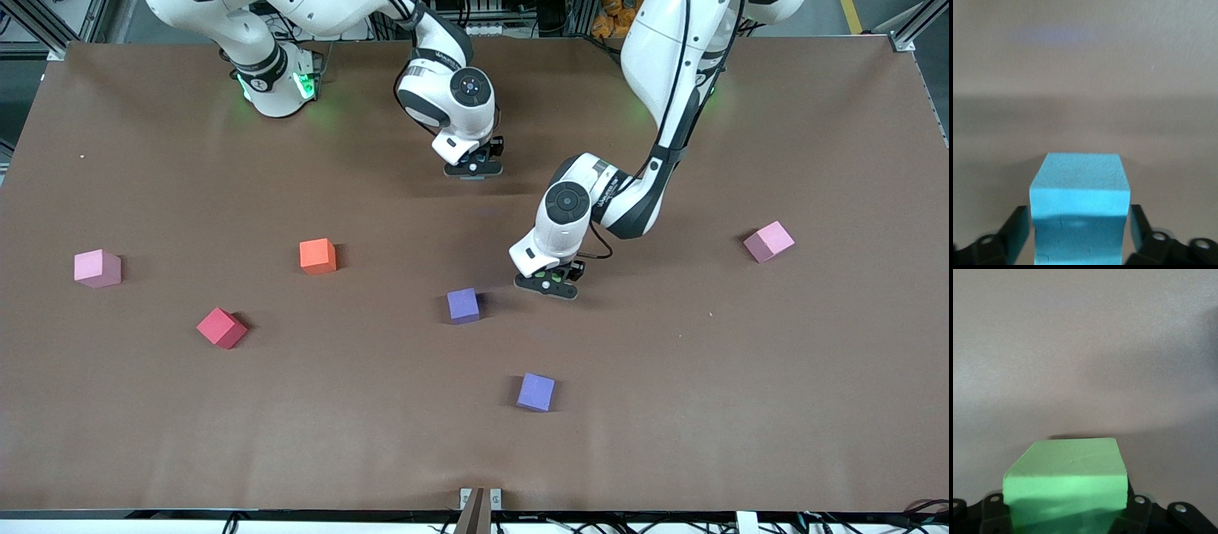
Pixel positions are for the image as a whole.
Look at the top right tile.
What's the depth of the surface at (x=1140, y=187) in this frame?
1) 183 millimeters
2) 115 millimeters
1
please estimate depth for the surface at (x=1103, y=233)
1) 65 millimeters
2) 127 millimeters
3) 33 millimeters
2
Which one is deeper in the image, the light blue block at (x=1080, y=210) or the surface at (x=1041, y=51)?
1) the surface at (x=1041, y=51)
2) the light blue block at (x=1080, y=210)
1
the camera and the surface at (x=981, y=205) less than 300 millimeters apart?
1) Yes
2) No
1
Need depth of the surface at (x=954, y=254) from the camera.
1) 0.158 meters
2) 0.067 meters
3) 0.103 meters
3
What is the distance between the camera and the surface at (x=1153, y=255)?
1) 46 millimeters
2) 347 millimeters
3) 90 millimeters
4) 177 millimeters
3
